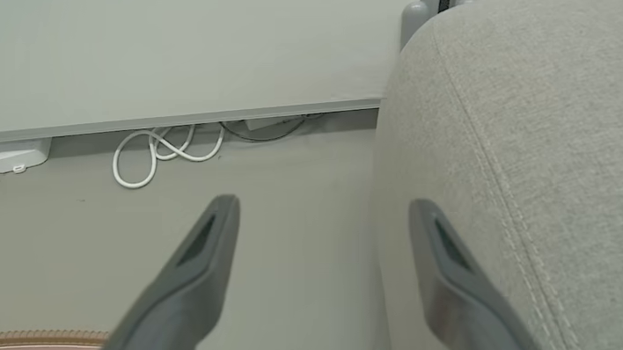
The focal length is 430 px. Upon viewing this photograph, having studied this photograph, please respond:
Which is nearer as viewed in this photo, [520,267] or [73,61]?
[520,267]

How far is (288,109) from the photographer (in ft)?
2.48

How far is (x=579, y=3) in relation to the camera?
32.5 centimetres

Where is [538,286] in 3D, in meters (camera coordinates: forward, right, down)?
(0.171, 0.093, 0.046)

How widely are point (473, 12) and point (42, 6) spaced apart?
58.8 cm

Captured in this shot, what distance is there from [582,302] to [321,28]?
0.58m

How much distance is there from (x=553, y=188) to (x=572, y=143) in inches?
1.23

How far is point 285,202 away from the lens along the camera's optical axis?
27.13 inches

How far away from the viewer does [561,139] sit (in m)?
0.21

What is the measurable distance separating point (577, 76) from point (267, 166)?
566 mm

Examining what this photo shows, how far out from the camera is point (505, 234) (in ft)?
0.64

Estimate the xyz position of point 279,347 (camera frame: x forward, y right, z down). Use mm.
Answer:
(508, -39, 206)

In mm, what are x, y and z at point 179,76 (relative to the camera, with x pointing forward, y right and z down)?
(705, -214, -158)

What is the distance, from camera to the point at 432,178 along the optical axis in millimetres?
266

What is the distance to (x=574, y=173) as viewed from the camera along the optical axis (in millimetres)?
195

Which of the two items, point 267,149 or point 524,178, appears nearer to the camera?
point 524,178

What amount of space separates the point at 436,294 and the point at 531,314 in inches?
4.53

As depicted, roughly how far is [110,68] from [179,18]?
0.14m

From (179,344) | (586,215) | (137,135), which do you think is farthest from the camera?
(137,135)

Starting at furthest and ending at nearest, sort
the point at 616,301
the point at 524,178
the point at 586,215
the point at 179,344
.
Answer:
the point at 524,178 > the point at 586,215 > the point at 616,301 > the point at 179,344

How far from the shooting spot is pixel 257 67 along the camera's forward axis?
701mm

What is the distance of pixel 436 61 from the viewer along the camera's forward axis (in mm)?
325
